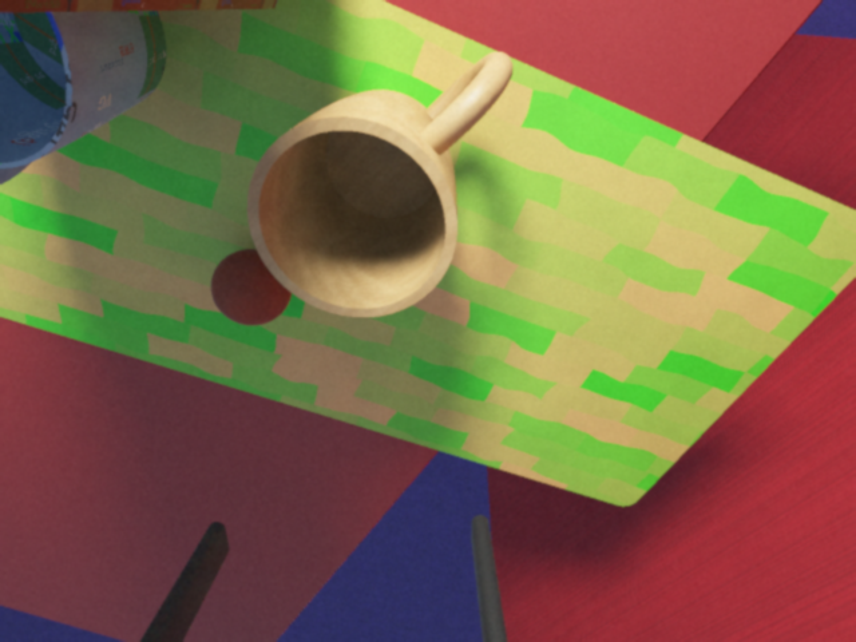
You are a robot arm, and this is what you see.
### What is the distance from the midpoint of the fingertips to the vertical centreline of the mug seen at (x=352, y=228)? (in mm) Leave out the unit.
82

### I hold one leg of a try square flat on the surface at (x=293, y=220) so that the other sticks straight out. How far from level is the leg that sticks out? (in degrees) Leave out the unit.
2

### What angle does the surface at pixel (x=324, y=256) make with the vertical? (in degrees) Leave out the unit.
2

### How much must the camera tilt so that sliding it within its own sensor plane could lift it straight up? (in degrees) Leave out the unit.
57

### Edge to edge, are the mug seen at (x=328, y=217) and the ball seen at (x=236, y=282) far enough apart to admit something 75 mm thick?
No.

